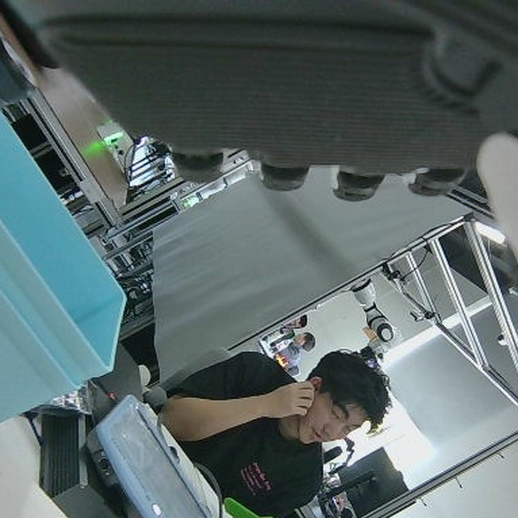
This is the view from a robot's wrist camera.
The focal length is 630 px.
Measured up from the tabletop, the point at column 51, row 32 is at 28.9 centimeters.
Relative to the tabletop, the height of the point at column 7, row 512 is 0.0 centimeters.
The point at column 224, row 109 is 30.3 centimeters above the tabletop.
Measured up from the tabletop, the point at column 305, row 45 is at 31.5 centimeters.
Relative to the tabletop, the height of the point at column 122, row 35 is 29.7 centimeters.
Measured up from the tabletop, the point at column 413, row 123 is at 32.5 centimeters.
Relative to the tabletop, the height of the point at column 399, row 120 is 32.3 centimeters.
